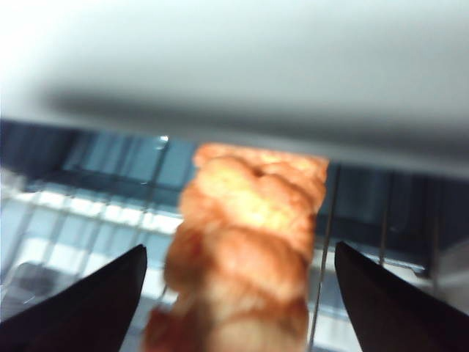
**Question:** Where does the bread sit relative to the end effector, in its frame, along all three axes? Use cm.
**Answer:** 0.1 cm right, 1.2 cm up, 1.6 cm back

